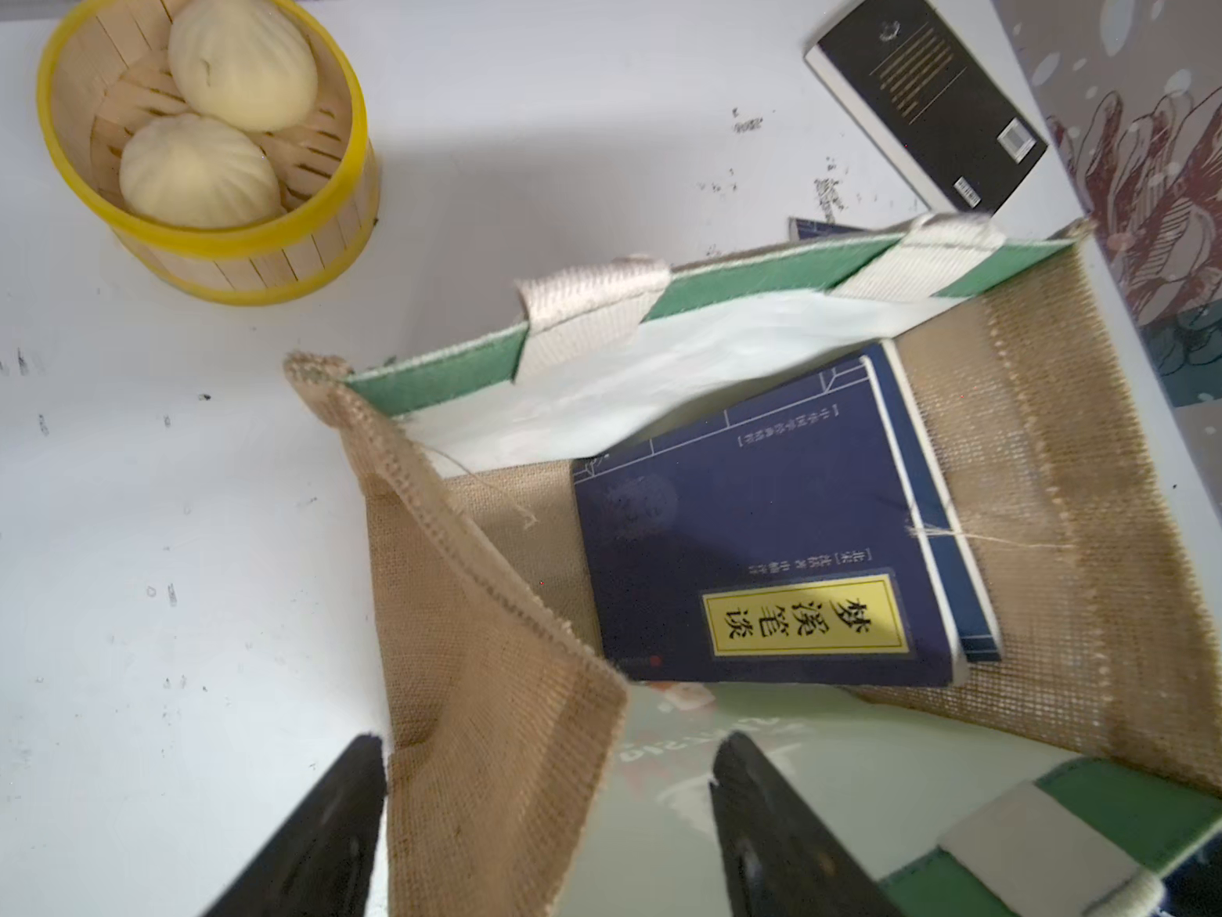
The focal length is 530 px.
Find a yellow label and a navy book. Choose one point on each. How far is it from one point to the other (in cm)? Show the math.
Yellow label: at (840, 615), depth: about 21.7 cm
Navy book: at (766, 562), depth: about 23.4 cm
Offset in the image plane: about 2.9 cm
Depth offset = 23.4 - 21.7 = 1.7 cm
Distance = sqrt(offset in the image plane^2 + depth offset^2) = sqrt(2.9^2 + 1.7^2) = 3.4 cm
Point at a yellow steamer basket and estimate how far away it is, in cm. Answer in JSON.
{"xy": [104, 66], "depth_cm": 30.7}
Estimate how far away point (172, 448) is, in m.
0.31
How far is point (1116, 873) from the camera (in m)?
0.14
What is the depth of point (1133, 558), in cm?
17.5
